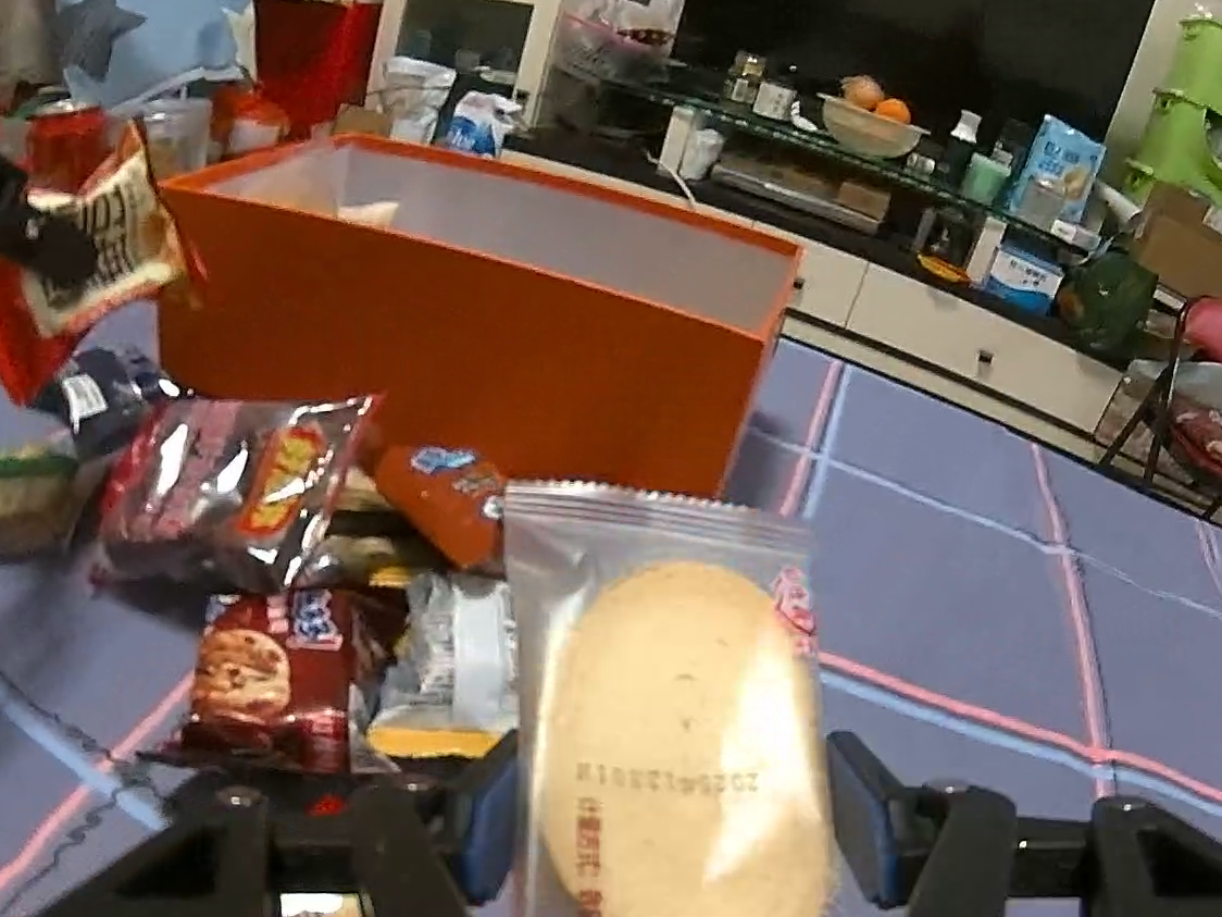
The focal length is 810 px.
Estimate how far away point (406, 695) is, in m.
0.215
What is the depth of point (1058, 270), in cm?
143.6
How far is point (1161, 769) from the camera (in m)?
0.308
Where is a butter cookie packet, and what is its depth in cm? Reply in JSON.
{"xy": [678, 817], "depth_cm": 11.8}
